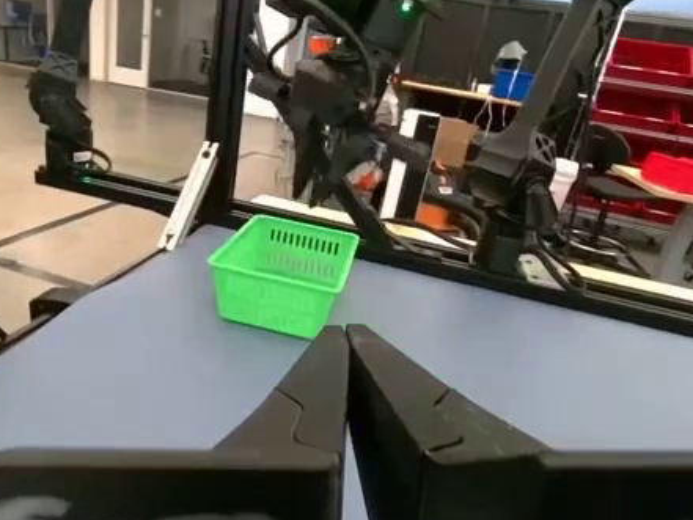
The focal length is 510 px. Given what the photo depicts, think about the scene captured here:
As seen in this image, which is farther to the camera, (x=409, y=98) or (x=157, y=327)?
(x=409, y=98)

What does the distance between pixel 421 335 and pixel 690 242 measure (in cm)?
229.1

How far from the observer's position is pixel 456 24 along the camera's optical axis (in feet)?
11.068

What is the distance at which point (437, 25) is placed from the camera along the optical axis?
339.4 centimetres

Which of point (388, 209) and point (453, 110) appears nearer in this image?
point (388, 209)

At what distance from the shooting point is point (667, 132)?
10.599ft

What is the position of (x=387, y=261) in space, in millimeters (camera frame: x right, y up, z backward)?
(47, -2, -615)

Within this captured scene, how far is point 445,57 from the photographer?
3.433 meters

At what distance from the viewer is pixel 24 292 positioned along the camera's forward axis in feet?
6.186

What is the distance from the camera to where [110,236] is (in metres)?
2.550

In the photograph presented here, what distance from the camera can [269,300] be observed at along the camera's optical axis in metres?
0.415

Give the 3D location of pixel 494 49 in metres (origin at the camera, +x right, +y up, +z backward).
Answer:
(0.944, 1.361, -3.380)

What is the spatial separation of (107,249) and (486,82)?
2.581m

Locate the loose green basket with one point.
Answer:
(286, 274)

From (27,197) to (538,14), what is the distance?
332.1cm

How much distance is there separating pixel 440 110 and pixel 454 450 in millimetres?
3603

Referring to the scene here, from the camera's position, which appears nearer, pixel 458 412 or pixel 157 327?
pixel 458 412

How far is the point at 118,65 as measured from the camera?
410.0 centimetres
